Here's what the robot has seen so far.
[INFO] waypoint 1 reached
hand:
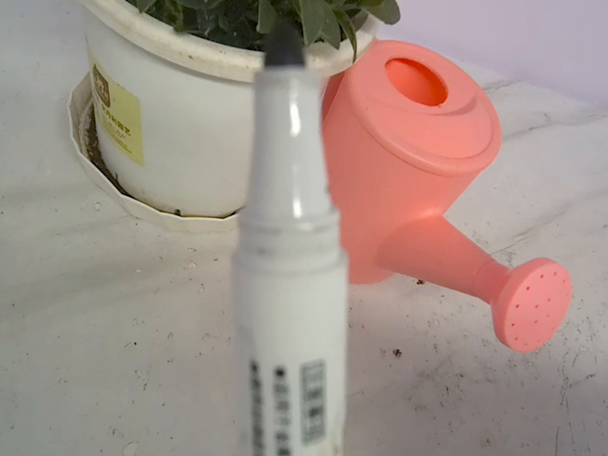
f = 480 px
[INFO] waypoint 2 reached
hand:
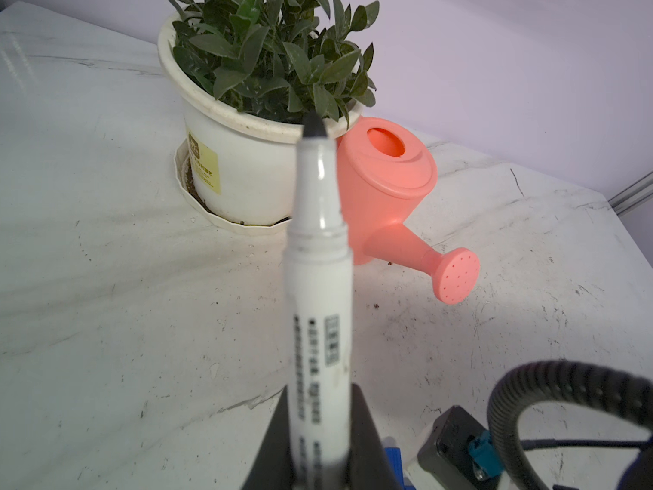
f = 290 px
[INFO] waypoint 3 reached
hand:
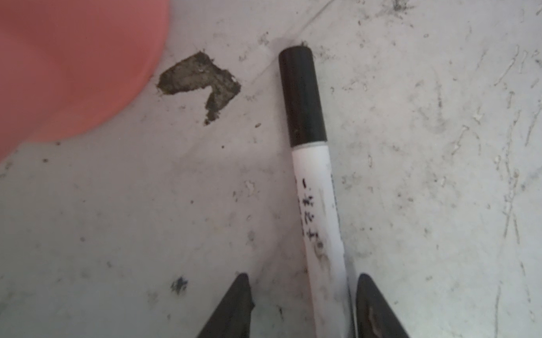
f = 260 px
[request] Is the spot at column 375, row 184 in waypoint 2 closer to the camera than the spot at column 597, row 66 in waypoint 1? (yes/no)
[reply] Yes.
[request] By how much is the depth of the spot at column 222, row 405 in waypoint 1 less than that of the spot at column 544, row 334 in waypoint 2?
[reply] 0.12 meters.
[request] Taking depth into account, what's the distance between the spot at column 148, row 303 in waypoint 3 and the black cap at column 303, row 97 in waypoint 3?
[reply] 0.09 meters.
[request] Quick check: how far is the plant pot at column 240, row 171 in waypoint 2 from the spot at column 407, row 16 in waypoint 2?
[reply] 0.35 meters.
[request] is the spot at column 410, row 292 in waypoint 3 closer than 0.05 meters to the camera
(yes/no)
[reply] No.
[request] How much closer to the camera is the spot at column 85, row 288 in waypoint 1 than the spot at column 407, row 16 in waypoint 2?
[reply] 0.13 meters.
